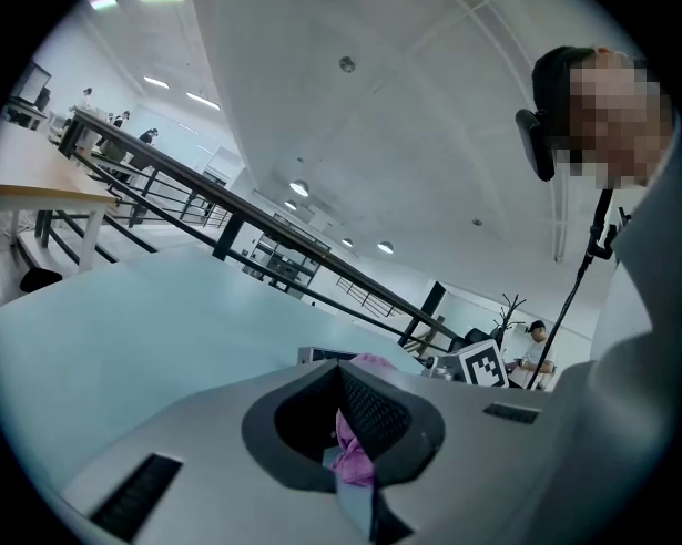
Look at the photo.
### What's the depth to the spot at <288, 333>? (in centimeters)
43.3 centimeters

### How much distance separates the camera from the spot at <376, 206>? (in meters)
4.224 meters

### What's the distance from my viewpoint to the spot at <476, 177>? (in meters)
2.078 meters

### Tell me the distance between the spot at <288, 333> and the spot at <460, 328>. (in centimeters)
532.2 centimeters

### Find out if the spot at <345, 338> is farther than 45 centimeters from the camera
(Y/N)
Y

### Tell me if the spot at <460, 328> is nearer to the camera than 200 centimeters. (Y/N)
N

